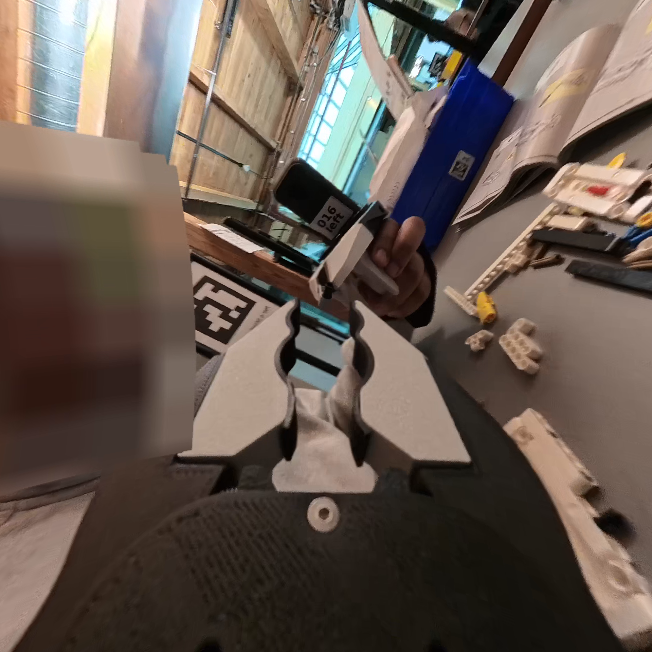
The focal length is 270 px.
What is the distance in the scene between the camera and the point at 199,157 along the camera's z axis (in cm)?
393.9

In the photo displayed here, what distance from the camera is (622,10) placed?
26.8cm

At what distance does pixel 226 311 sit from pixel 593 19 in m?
0.736

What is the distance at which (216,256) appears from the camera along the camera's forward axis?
6.651 ft

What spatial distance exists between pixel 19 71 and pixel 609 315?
8.284 feet

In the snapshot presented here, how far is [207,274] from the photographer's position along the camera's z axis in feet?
2.336

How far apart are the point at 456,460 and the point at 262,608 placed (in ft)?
0.153

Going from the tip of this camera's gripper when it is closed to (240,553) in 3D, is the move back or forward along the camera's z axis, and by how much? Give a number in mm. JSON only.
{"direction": "back", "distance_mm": 108}

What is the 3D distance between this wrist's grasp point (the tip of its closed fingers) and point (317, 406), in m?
0.281

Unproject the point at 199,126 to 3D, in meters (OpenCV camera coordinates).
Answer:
(-1.691, -2.665, 3.648)

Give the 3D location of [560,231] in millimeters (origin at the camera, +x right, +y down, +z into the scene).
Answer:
(162, -65, 189)

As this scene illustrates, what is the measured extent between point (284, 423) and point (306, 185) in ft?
0.827

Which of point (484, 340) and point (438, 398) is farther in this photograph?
point (484, 340)

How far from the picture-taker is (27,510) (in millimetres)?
219

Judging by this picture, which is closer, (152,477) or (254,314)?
(152,477)

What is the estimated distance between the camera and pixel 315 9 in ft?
15.545

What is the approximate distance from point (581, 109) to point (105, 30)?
2.678 metres

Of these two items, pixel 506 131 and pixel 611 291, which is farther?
pixel 506 131

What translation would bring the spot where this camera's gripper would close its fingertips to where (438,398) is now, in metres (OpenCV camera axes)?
(0.032, 0.035, -0.074)

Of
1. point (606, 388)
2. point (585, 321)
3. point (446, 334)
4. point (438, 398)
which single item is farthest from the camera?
point (446, 334)

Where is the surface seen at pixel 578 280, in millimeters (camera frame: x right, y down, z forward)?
(158, -29, 172)

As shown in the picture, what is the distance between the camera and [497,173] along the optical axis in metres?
0.343

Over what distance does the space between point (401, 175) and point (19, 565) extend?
611mm

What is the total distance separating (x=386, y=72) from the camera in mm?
1014

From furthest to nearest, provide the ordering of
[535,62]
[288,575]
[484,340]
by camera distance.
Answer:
[535,62], [484,340], [288,575]

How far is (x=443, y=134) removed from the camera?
45.8 cm

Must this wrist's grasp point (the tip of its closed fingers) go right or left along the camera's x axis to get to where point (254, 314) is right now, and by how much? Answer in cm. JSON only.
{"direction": "left", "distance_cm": 18.3}
